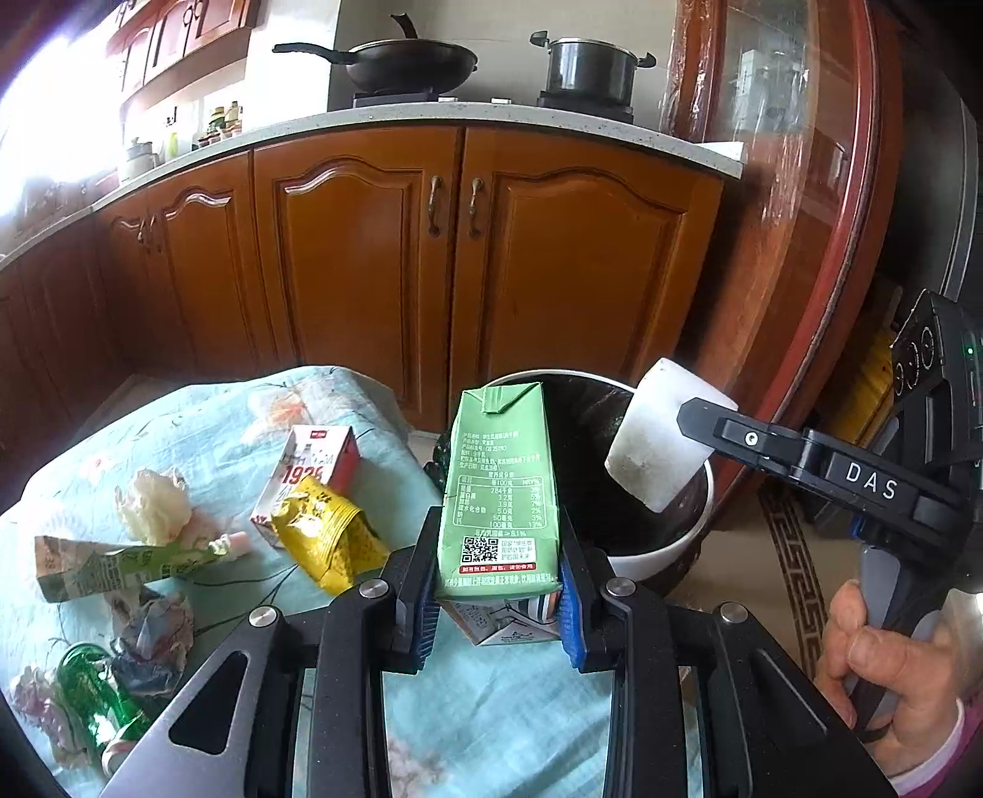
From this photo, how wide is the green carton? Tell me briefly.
Something like 0.034 m.
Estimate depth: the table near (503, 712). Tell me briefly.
Depth: 0.145 m.
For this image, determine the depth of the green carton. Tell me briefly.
Close to 0.121 m.
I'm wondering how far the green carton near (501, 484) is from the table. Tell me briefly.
About 0.124 m.
